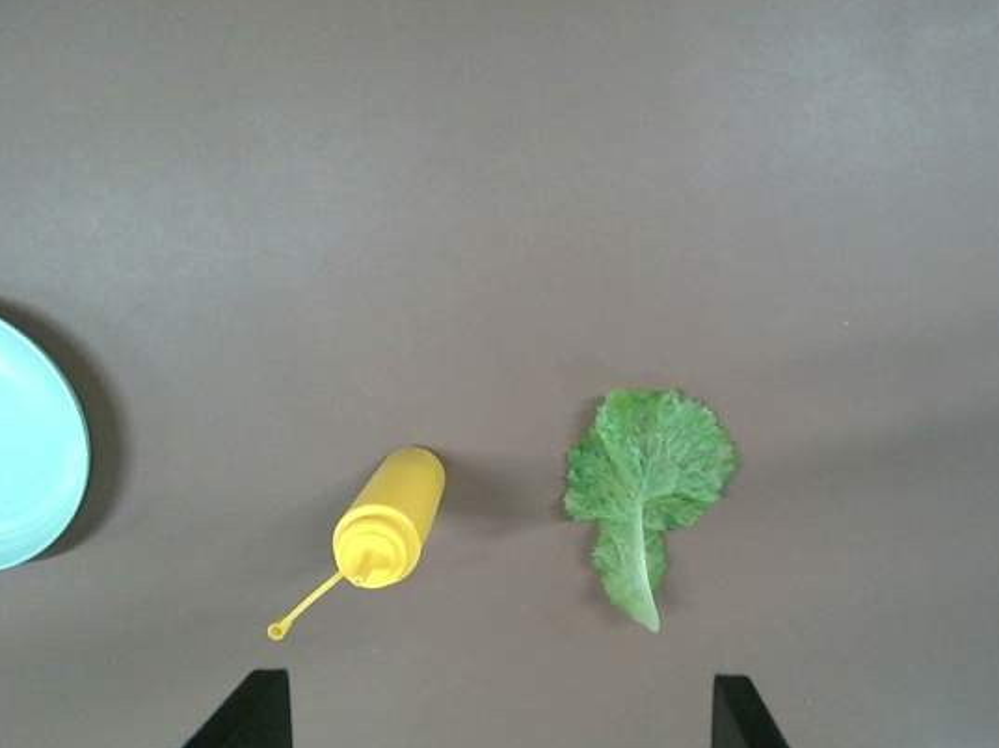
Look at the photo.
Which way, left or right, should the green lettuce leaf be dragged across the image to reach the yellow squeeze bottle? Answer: left
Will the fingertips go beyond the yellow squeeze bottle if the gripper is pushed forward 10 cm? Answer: no
